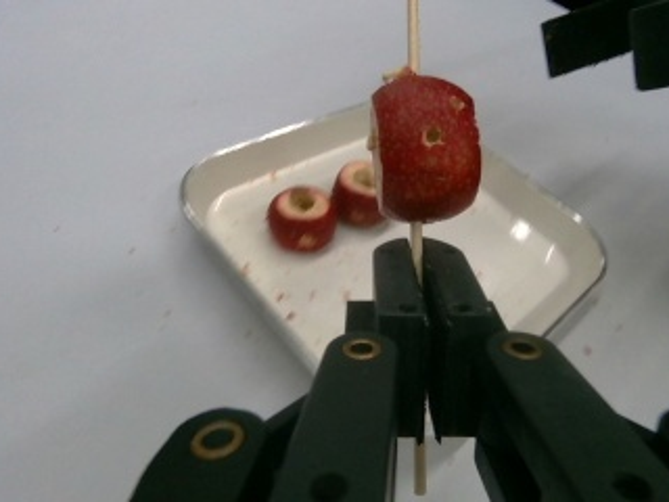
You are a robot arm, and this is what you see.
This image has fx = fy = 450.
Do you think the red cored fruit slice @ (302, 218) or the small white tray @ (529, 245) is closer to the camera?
I'd say the red cored fruit slice.
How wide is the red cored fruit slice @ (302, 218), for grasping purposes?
Roughly 27mm.
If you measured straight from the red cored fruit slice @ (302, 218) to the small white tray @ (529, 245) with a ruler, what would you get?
roughly 115mm
